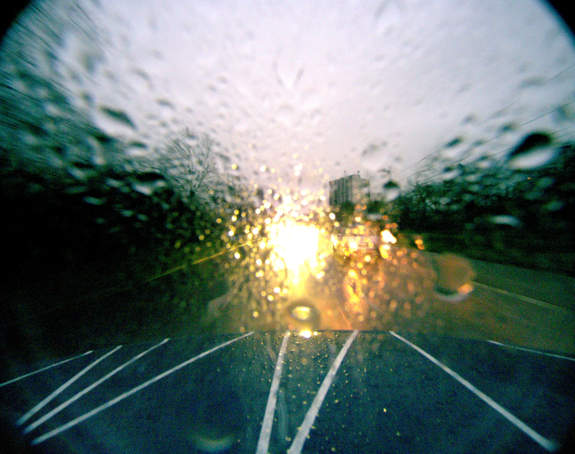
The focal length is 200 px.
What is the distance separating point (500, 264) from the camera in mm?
7306

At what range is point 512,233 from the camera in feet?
93.7

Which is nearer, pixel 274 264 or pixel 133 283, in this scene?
pixel 133 283

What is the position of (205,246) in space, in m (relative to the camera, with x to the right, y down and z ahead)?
(-6.99, 1.44, 16.90)

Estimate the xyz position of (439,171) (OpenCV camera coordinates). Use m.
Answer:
(8.51, -3.28, 11.37)

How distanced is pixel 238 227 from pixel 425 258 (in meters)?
33.2

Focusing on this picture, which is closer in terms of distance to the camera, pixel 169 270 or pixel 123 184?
pixel 169 270

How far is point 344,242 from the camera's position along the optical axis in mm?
9770

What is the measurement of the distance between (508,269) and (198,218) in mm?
23306

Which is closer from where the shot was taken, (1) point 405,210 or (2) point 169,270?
(2) point 169,270

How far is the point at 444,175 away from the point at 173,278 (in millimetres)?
14251

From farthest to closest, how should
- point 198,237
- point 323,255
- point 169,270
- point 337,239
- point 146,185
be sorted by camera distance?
point 198,237 > point 146,185 > point 323,255 > point 337,239 > point 169,270

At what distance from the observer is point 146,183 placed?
15149 mm

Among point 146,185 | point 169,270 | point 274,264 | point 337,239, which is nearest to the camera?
point 169,270

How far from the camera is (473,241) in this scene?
16.4 metres

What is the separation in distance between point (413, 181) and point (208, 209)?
31.3m

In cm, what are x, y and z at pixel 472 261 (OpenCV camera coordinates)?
(761, 135, 836)

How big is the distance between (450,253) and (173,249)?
607 inches

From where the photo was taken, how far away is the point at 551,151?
24608mm

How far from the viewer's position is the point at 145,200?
14.7 meters

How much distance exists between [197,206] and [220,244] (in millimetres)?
6507

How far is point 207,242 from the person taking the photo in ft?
61.5

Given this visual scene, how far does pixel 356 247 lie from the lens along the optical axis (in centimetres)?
953
